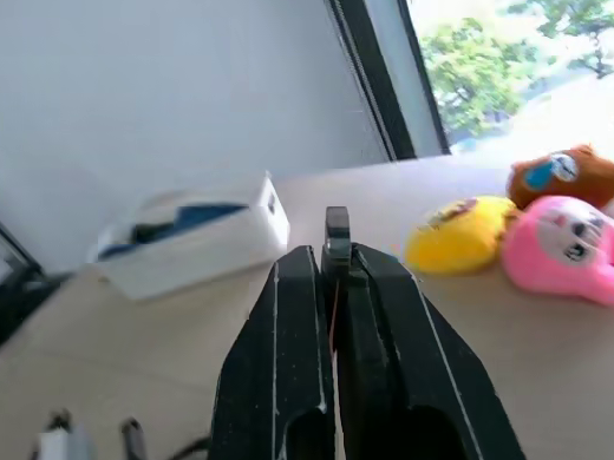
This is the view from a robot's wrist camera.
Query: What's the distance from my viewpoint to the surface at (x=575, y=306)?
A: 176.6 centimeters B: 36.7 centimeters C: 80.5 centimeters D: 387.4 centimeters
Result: B: 36.7 centimeters
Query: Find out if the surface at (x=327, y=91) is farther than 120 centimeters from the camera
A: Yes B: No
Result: B: No
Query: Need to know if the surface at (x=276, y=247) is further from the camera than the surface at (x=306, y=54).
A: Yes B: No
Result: B: No
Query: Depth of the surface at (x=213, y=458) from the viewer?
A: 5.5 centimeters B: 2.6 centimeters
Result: A: 5.5 centimeters
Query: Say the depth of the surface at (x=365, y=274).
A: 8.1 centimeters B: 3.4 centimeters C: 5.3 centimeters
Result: A: 8.1 centimeters
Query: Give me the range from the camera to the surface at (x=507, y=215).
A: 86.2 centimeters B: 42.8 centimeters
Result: B: 42.8 centimeters
